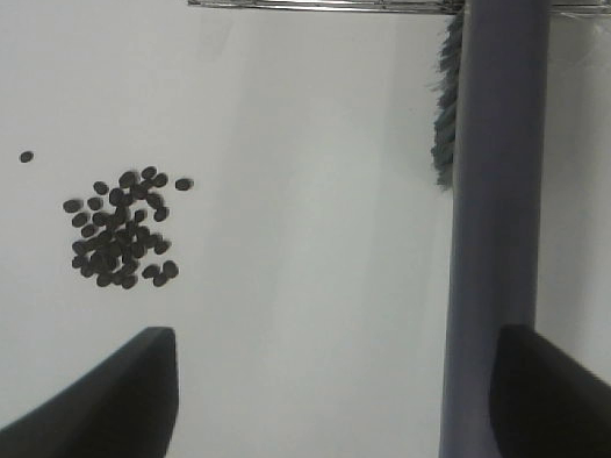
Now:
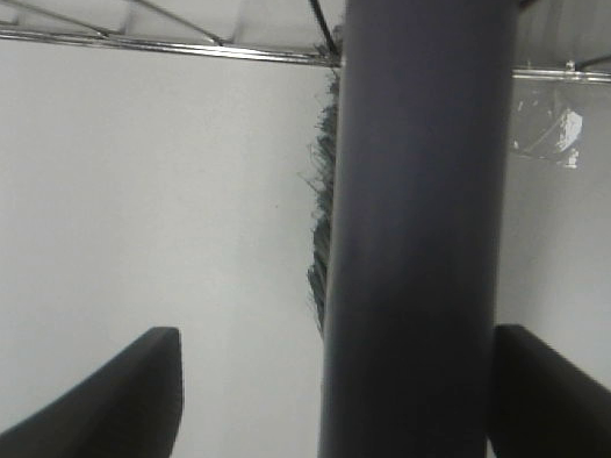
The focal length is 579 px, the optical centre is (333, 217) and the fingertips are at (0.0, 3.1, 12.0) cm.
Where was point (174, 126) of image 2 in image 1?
[347, 59]
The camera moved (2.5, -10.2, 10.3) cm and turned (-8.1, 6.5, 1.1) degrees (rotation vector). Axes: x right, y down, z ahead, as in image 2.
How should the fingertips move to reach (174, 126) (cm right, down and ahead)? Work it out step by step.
Match in image 1: (347, 59)
Lens distortion: small
With the camera's turn undone = (347, 59) rotated by (8.1, -6.5, -1.1) degrees = (276, -34)
Disparity in y = -34 - 126 = -160 px
Pixels from centre = -34 - 217 = -251 px
Depth = (focal length * move down - pixels from centre * move ahead) / disparity = (579 * (-10.2) - (-251) * 10.3) / (-160) = (-5905.8 - (-2585.3)) / (-160) = -3320.5 / (-160) = 20.8 cm
Right of the camera = (x - centre x) * depth / focal length = (174 - 333) * 20.8 / 579 = -5.7 cm
Down from the camera = (y - centre y) * depth / focal length = (126 - 217) * 20.8 / 579 = -3.3 cm
From the fingertips = (right, down, depth) - fingertips = (-5.7, -3.3, 20.8) - (0.0, 3.1, 12.0) = (-5.7, -6.4, 8.8) cm
Between the fingers? no
